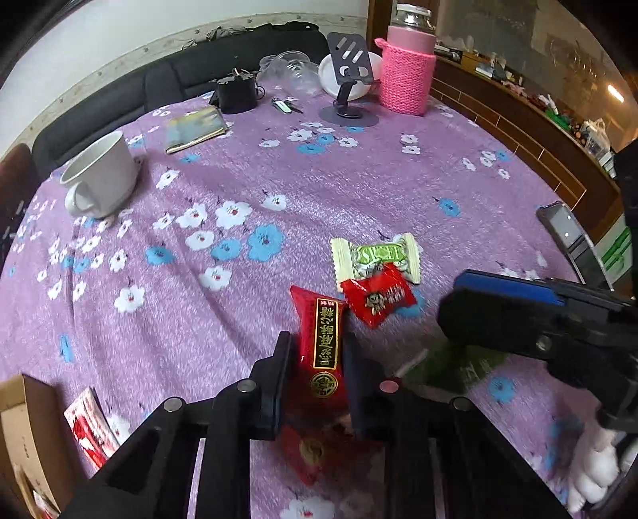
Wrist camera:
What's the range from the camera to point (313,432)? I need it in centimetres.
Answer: It's about 10.4 cm away.
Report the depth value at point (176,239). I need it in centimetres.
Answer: Estimated at 15.8 cm.
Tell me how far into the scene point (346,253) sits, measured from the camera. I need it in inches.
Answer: Estimated at 5.8 in.
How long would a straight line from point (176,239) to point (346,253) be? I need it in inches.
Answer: 4.8 in
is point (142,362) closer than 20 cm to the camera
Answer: Yes
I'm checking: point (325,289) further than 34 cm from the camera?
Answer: No
